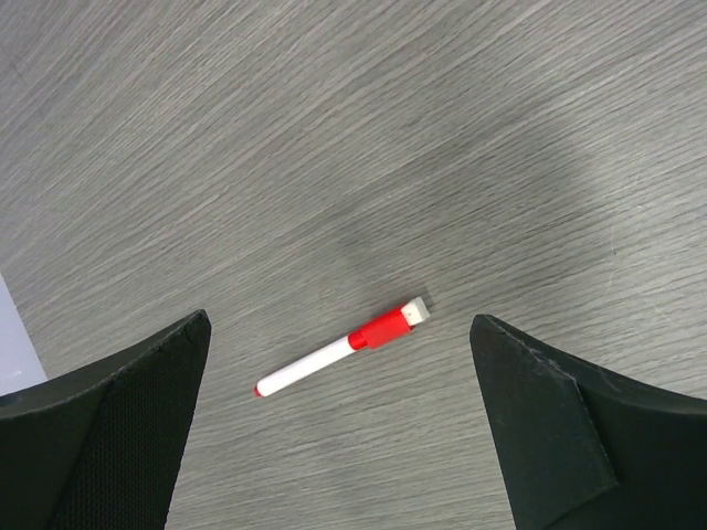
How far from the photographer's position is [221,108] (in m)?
0.230

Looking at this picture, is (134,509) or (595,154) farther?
(595,154)

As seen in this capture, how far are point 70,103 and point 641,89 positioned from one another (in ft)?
1.030

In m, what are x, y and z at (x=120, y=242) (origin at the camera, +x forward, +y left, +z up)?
(0.278, 0.151, 0.016)

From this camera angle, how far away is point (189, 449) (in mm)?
286

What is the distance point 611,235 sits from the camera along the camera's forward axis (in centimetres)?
16.7

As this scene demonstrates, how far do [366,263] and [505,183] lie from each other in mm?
73

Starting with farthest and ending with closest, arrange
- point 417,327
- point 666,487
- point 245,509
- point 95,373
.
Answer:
1. point 245,509
2. point 417,327
3. point 95,373
4. point 666,487

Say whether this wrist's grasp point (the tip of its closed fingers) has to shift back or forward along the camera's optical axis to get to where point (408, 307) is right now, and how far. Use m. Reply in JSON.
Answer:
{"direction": "forward", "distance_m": 0.044}

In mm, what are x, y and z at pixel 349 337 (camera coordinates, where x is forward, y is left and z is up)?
(211, 2, -34)

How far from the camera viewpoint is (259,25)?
0.213 metres

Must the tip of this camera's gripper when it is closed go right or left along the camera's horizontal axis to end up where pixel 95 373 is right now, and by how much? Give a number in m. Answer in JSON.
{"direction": "left", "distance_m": 0.052}

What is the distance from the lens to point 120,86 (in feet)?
0.840

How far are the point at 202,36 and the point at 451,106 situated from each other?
14.0 cm

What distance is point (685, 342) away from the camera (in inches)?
6.40

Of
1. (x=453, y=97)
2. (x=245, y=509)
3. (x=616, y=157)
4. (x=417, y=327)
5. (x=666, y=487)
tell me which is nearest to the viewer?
(x=666, y=487)

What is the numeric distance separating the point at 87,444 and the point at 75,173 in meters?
0.266

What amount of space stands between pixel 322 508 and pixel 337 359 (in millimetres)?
98

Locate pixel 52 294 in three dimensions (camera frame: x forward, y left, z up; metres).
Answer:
(0.318, 0.224, -0.020)

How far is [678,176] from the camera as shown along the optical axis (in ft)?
0.508

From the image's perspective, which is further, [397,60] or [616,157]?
[397,60]

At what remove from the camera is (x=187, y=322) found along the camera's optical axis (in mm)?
131

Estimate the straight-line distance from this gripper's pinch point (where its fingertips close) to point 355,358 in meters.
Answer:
0.078

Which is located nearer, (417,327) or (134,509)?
(134,509)

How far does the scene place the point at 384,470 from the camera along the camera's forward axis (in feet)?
0.743

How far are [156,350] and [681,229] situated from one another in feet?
0.589

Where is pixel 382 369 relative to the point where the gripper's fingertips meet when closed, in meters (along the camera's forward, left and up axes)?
(0.067, -0.017, -0.033)
